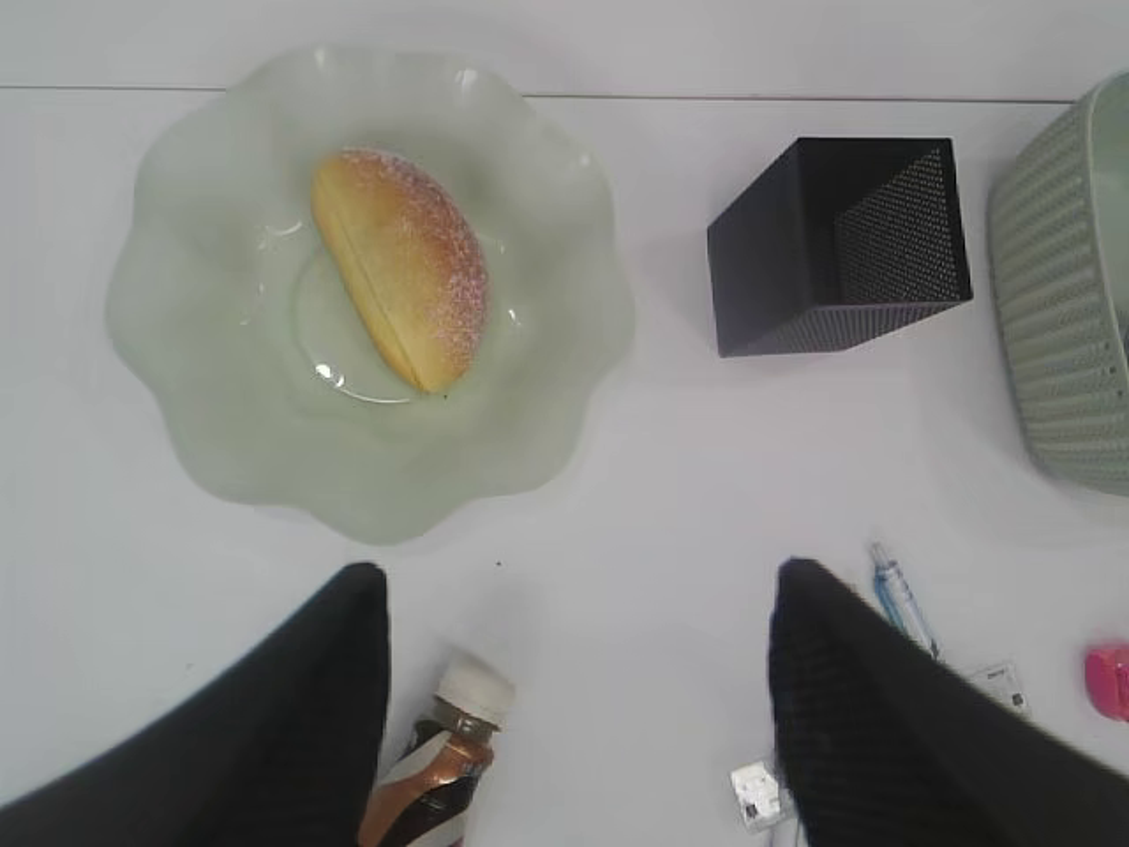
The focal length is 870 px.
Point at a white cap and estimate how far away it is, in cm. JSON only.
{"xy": [471, 687], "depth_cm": 37.3}
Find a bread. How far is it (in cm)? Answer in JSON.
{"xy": [406, 251], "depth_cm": 36.8}
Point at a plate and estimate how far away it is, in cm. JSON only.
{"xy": [233, 318], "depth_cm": 39.8}
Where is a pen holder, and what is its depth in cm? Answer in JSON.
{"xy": [837, 251], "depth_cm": 46.2}
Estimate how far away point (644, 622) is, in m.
0.426
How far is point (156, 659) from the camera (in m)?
0.384
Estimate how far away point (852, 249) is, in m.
0.447
